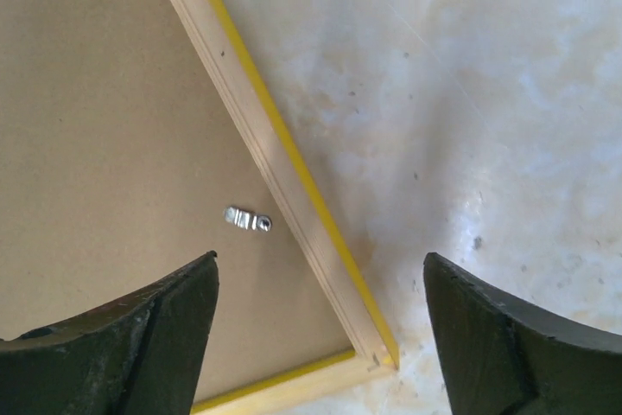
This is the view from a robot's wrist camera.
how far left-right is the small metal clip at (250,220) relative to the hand 0.036 m to the left
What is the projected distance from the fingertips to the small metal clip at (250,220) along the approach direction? 0.037 m
